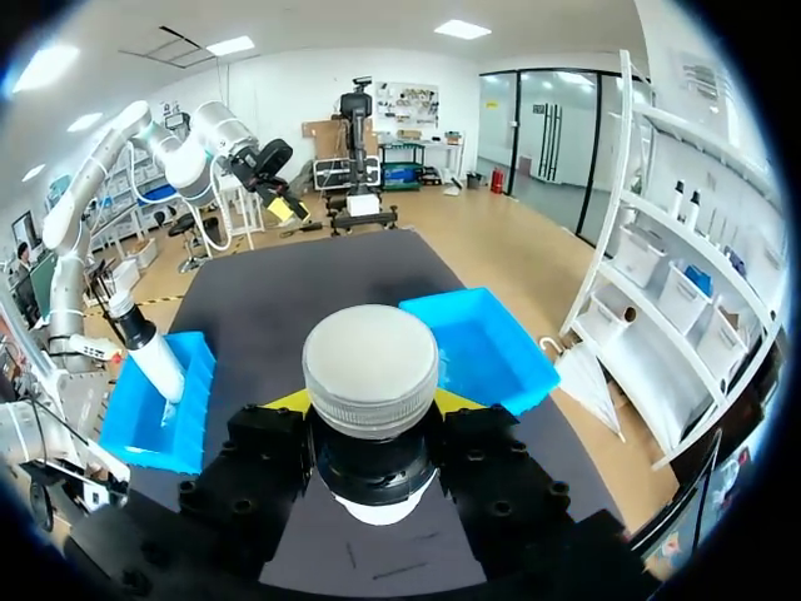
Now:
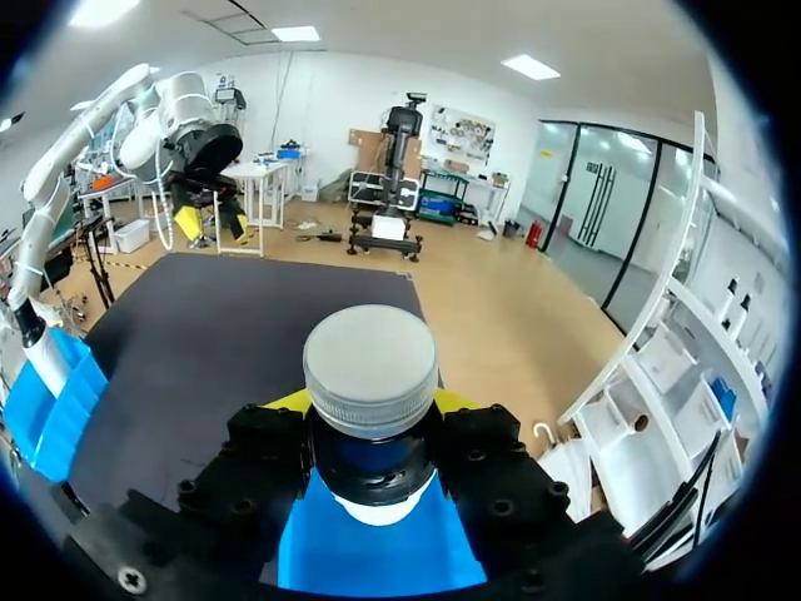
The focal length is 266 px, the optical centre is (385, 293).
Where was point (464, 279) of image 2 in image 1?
[444, 234]
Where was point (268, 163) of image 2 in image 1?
hidden
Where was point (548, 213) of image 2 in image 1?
[506, 158]
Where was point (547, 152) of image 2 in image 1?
[492, 102]
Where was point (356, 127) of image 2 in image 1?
[306, 120]
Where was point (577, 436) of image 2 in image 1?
[579, 341]
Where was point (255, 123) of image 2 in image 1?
hidden
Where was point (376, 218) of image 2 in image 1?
[349, 199]
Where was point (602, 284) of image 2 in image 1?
[571, 213]
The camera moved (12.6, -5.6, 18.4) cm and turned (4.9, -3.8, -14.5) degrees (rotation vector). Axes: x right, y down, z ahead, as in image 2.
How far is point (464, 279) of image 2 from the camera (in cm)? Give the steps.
In image 1: (444, 234)
Lens distortion: small
Corrected for the turn = (444, 234) rotated by (-4.9, 3.8, 14.5) degrees = (472, 275)
Shift in x = 472 − 464 = 8 px, too small to triangulate
Estimated depth ≈ 242.1 cm
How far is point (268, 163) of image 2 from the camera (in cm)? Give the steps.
In image 1: hidden, so can't triangulate
Estimated depth ≈ 208.9 cm
